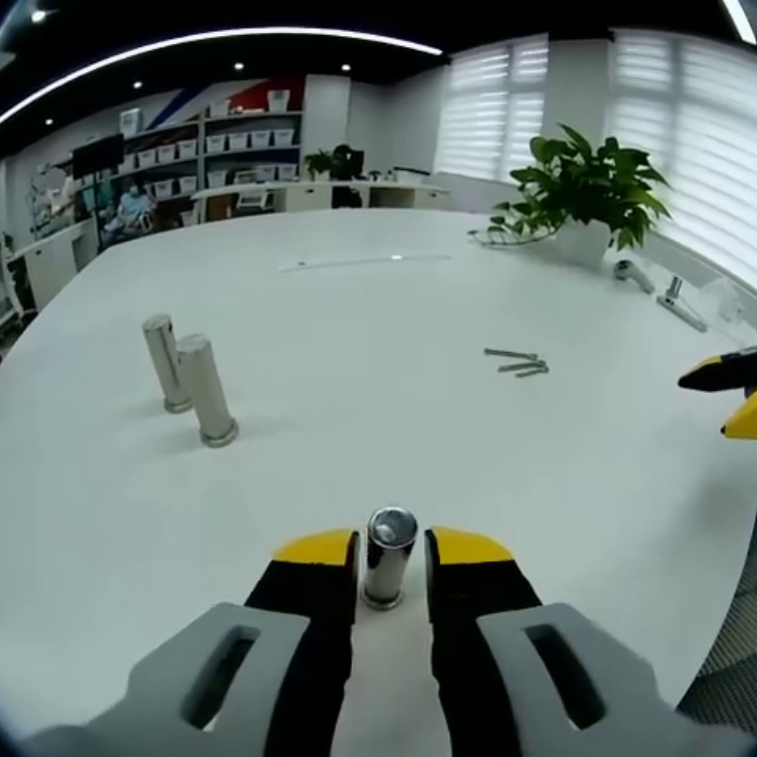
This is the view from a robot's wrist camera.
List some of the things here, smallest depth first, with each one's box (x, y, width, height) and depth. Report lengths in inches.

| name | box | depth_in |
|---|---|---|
| green potted plant | [481, 125, 188, 142] | 22.6 |
| green potted plant | [304, 148, 29, 32] | 105.7 |
| white storage bin | [207, 136, 19, 17] | 131.1 |
| white storage bin | [227, 132, 22, 19] | 137.1 |
| white storage bin | [251, 129, 20, 19] | 141.7 |
| white storage bin | [273, 129, 22, 18] | 147.0 |
| white storage bin | [278, 164, 20, 17] | 160.8 |

